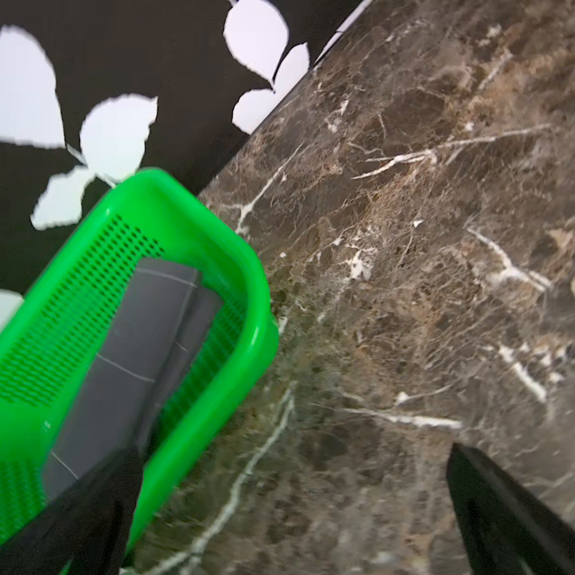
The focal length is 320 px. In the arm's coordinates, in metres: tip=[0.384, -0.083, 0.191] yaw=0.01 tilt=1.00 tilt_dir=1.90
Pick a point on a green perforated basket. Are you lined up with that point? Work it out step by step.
Green perforated basket: pixel (254, 278)
Where the gripper would land, going straight down: (401, 454)
Gap right in the image ≈ -0.082 m
Gap up in the image ≈ 0.117 m
Image right, in the arm's axes = (cos(yaw), sin(yaw)) = (cos(0.01), sin(0.01)) = (1.000, 0.010)
Image up, in the arm's axes = (-sin(yaw), cos(yaw)) = (-0.010, 1.000)
Move = gap right * image right + gap up * image up = -0.082 * (1.000, 0.010) + 0.117 * (-0.010, 1.000) = (-0.083, 0.116) m
Goal = tip + move = (0.384, -0.083) + (-0.083, 0.116) = (0.301, 0.033) m
Length of the move = sqrt((-0.083)^2 + 0.116^2) = 0.143 m
Lined up (within 0.02 m)? 0.143 >= 0.02, so no
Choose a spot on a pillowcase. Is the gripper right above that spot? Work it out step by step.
Pillowcase: pixel (135, 349)
Where the gripper would land, going straight down: (401, 454)
Gap right in the image ≈ -0.243 m
Gap up in the image ≈ 0.089 m
Image right, in the arm's axes = (cos(yaw), sin(yaw)) = (cos(0.01), sin(0.01)) = (1.000, 0.010)
Image up, in the arm's axes = (-sin(yaw), cos(yaw)) = (-0.010, 1.000)
Move = gap right * image right + gap up * image up = -0.243 * (1.000, 0.010) + 0.089 * (-0.010, 1.000) = (-0.244, 0.087) m
Goal = tip + move = (0.384, -0.083) + (-0.244, 0.087) = (0.140, 0.004) m
Length of the move = sqrt((-0.244)^2 + 0.087^2) = 0.259 m
Lined up (within 0.02 m)? 0.259 >= 0.02, so no
